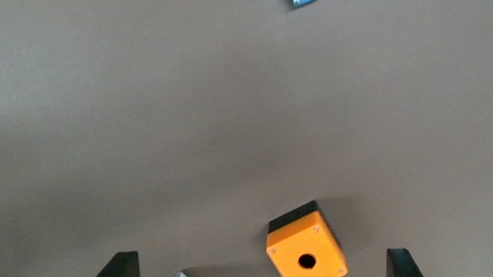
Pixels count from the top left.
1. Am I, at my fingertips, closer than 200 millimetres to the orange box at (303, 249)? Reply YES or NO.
NO
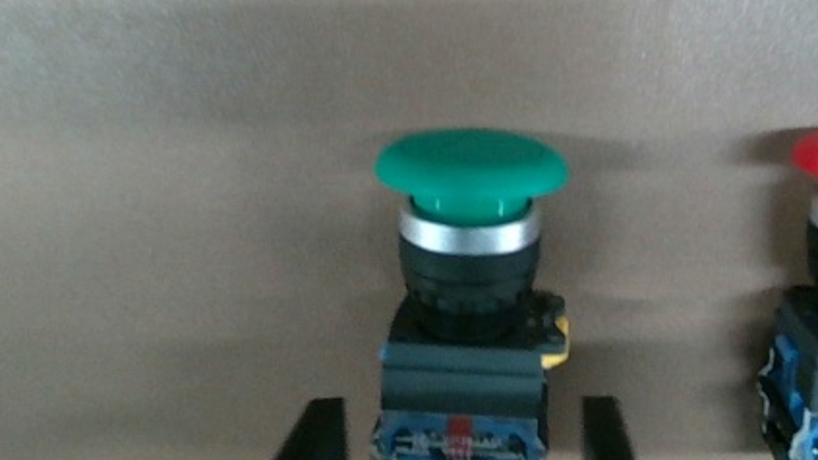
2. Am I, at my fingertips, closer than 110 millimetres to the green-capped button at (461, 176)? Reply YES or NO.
YES
